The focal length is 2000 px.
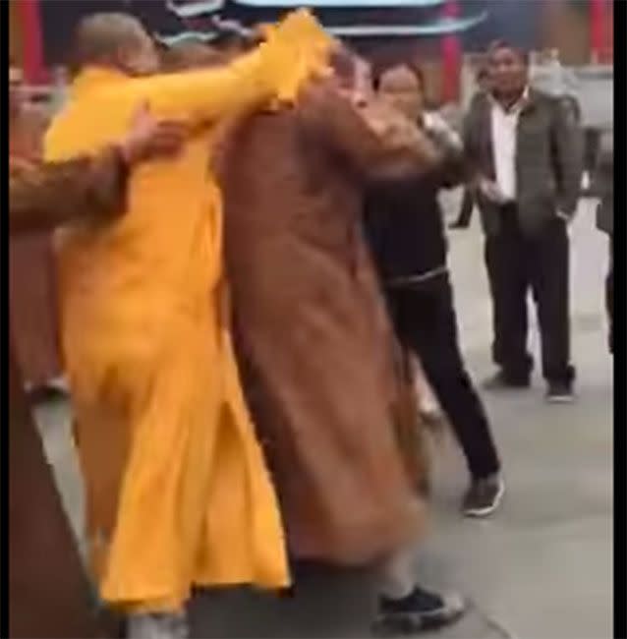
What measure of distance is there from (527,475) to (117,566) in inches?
112

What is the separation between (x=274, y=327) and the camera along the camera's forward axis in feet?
18.1

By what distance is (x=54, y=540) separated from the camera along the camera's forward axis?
503 centimetres

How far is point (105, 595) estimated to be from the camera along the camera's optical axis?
17.2 feet

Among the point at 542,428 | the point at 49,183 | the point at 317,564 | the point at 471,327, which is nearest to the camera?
the point at 49,183

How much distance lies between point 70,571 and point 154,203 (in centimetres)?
97

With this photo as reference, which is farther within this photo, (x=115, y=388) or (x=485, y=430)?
(x=485, y=430)

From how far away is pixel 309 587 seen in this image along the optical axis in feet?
20.5

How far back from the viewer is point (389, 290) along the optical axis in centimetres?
656

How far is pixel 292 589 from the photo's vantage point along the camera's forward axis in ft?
20.1

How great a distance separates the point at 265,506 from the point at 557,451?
3.06m

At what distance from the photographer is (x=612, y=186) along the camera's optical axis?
7.26m

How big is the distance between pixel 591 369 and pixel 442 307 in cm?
341

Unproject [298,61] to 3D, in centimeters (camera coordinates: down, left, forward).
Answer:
(-72, 4, 555)

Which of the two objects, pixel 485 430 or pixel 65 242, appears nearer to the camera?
pixel 65 242

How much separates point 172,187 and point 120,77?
0.41m

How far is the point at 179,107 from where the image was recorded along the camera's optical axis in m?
5.27

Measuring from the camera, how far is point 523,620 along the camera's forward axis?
19.3ft

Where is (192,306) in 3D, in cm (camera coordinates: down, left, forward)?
(-3, 32, 523)

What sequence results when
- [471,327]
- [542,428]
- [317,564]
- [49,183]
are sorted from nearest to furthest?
[49,183] < [317,564] < [542,428] < [471,327]

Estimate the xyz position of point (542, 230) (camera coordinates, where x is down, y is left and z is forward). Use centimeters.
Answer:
(-40, -103, 896)

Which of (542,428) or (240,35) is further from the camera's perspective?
(542,428)

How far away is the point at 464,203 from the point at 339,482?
1078 centimetres
